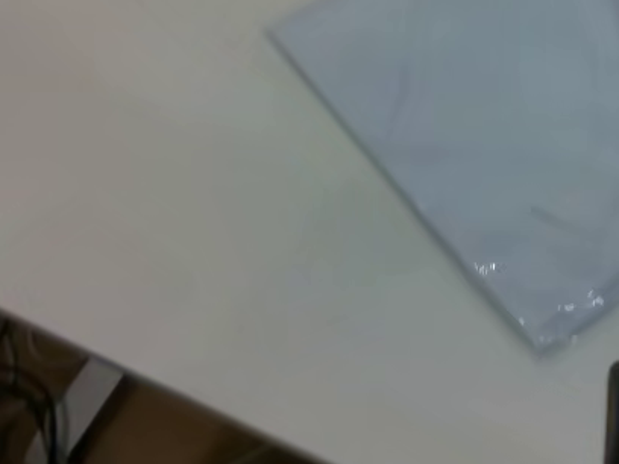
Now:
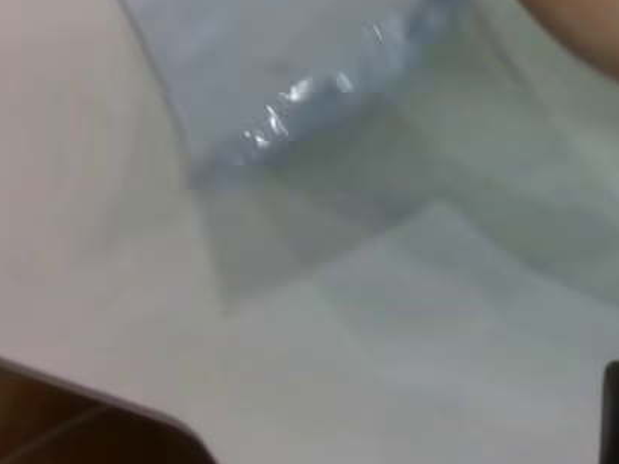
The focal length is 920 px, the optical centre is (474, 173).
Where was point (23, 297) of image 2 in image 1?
[250, 356]
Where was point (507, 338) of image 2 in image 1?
out of view
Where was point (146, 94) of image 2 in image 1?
[361, 161]
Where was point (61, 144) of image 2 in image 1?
[285, 208]
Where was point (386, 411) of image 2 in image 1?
out of view
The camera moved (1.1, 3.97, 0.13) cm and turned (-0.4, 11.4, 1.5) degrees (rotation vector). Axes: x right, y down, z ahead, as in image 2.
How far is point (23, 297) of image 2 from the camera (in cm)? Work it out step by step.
Match in image 1: (250, 356)
Lens distortion: small
With the camera's turn undone = (250, 356) rotated by (0.4, -11.4, -1.5) degrees = (49, 371)
Parallax in y = 371 - 297 = 74 px
Pixels from centre = 371 - 173 = 198 px
Depth = (focal length * move down - pixels from centre * move ahead) / parallax = (920 * 3.97 - 198 * 0.13) / 74 = (3652.4 - 25.74) / 74 = 3626.66 / 74 = 49.0 cm
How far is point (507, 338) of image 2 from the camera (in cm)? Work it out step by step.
Match in image 1: out of view, so can't triangulate
Depth by eye ~ 50.1 cm
